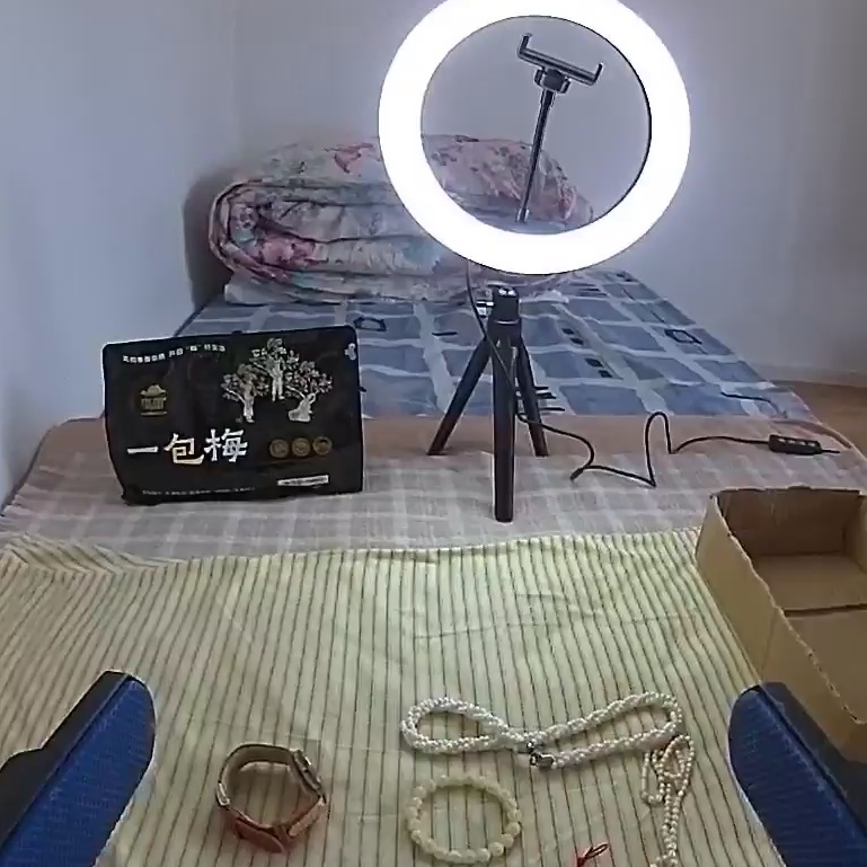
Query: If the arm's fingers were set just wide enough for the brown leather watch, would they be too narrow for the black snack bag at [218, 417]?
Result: yes
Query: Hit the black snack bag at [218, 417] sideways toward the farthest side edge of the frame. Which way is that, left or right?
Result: right
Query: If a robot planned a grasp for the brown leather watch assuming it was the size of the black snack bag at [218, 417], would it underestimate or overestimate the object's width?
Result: overestimate
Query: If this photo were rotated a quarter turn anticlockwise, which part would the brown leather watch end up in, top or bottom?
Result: bottom
